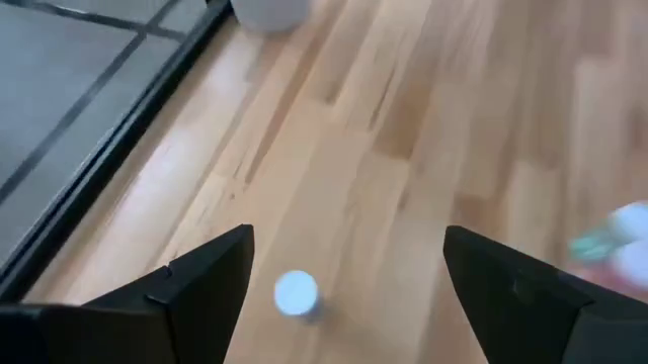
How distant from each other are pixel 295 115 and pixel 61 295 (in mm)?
269

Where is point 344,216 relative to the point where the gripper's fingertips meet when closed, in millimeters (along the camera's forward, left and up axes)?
(181, -6, -9)

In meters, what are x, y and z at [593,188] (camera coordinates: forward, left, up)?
(0.280, -0.231, -0.003)

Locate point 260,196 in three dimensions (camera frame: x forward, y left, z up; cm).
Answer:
(30.9, 6.1, -1.1)

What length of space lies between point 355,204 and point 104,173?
10.16 inches

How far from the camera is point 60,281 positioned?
28.7cm

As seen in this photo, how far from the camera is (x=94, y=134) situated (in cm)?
152.7

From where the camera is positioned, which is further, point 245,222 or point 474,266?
point 245,222

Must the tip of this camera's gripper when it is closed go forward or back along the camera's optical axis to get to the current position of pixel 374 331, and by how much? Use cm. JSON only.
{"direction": "forward", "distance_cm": 13.6}

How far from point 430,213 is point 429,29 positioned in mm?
239

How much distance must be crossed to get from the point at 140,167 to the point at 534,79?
16.58 inches

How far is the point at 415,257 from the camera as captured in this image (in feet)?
0.882

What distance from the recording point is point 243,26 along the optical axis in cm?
42.7

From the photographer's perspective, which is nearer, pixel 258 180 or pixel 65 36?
pixel 258 180

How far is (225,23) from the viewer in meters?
0.434

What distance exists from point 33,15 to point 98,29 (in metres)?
0.531

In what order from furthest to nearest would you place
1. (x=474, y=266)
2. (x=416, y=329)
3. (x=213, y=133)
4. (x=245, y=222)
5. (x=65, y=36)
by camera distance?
(x=65, y=36) → (x=213, y=133) → (x=245, y=222) → (x=416, y=329) → (x=474, y=266)

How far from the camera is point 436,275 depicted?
0.260 m

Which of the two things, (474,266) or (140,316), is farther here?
(474,266)

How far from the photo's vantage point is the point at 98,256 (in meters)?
0.296

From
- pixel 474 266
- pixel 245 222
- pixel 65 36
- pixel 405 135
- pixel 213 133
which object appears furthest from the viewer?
pixel 65 36

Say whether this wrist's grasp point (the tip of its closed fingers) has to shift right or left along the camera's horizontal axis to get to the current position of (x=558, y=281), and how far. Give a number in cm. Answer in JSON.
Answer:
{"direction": "right", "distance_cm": 3.8}

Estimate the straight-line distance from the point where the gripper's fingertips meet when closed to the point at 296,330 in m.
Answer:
0.173

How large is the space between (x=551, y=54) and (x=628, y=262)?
253mm

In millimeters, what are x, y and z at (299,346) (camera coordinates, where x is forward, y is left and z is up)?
(246, 20, -122)

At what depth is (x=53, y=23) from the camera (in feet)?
6.638

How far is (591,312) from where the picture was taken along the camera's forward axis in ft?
0.185
